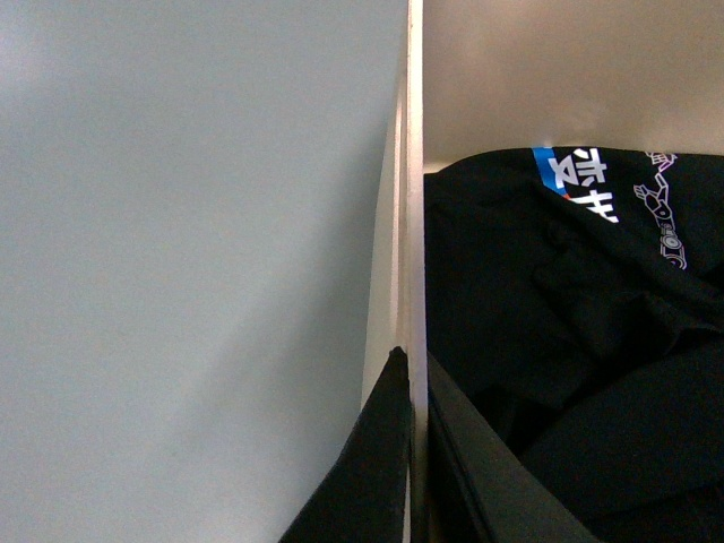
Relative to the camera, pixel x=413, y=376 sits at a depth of 8.4 cm.
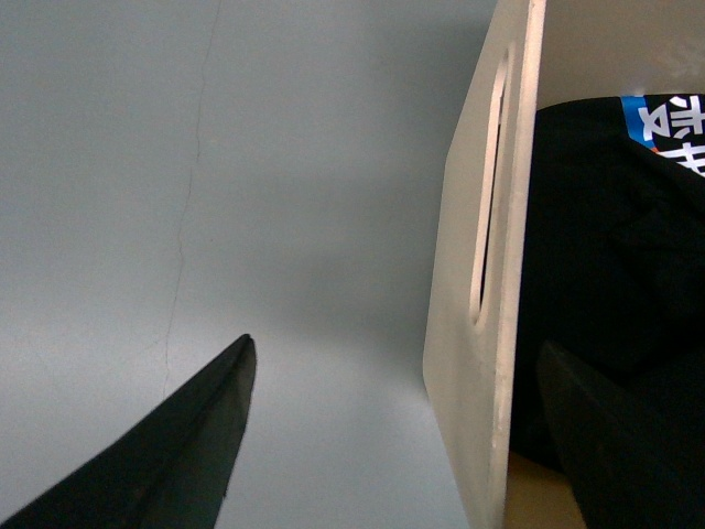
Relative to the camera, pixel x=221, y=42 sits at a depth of 34.0 cm.
